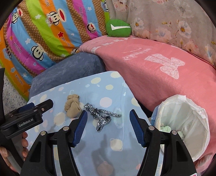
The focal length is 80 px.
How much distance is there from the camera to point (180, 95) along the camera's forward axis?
0.23 m

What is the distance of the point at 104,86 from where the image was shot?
1.188ft

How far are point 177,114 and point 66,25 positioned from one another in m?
1.12

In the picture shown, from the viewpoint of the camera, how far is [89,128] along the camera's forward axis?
235 millimetres

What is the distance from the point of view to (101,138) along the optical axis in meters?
0.21

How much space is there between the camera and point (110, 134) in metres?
0.21

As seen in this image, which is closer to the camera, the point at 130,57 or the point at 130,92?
the point at 130,92

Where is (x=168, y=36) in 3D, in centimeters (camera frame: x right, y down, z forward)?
(62.8, -57.4, 57.2)

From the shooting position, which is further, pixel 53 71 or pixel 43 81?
pixel 53 71

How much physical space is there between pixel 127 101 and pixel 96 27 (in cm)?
102.4

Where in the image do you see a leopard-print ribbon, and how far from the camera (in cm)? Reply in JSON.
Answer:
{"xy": [102, 115], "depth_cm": 24.6}

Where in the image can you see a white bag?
(191, 122)

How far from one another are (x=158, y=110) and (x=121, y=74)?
34.4cm

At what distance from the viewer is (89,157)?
0.17m

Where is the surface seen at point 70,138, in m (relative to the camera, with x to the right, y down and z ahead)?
(-0.037, 0.046, 0.066)

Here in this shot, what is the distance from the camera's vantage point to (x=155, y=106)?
1.247 feet

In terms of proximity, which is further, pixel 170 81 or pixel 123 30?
pixel 123 30

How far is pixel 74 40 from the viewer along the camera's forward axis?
30.54 inches

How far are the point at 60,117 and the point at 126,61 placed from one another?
419mm
